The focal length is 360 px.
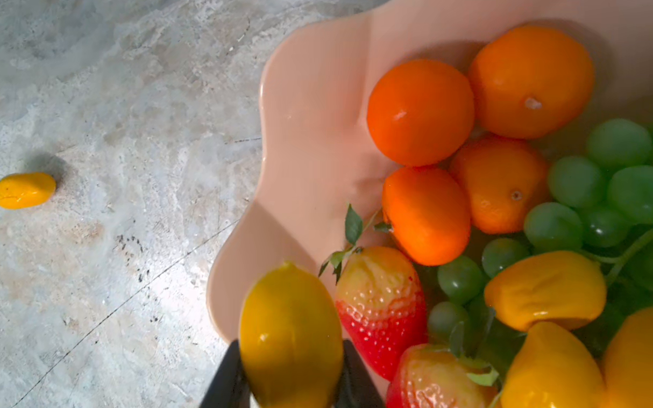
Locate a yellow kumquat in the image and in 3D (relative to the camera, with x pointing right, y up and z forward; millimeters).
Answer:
(290, 347), at (-8, -28, 83)

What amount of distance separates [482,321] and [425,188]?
0.178 feet

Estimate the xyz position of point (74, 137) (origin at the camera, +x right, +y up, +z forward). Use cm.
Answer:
(-16.8, 4.1, 22.3)

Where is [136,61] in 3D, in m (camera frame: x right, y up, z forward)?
(-0.121, 0.085, 0.210)

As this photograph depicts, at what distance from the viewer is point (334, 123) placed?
16.5 cm

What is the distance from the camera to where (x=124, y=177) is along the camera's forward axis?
0.729ft

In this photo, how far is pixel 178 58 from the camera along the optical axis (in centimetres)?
20.7

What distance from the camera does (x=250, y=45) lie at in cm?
20.1

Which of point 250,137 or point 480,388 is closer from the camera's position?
point 480,388

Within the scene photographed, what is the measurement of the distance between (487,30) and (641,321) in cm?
10.9

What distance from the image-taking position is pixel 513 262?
164 mm

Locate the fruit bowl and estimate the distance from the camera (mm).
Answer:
[316,101], 151 mm

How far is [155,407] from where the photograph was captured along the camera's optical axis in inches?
9.46

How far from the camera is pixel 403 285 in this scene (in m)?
0.16

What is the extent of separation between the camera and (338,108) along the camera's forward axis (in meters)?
0.16

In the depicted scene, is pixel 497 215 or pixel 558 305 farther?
pixel 497 215

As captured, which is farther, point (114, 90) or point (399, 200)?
point (114, 90)

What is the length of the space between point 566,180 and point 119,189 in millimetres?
237

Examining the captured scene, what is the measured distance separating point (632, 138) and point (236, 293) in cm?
15.7
